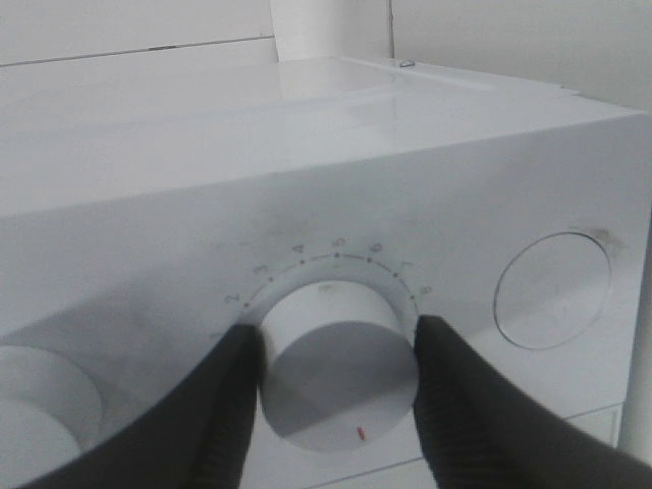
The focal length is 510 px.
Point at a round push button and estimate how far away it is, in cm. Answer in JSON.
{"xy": [550, 290], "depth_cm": 13.8}
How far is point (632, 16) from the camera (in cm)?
15.4
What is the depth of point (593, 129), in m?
0.126
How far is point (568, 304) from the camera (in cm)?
14.0
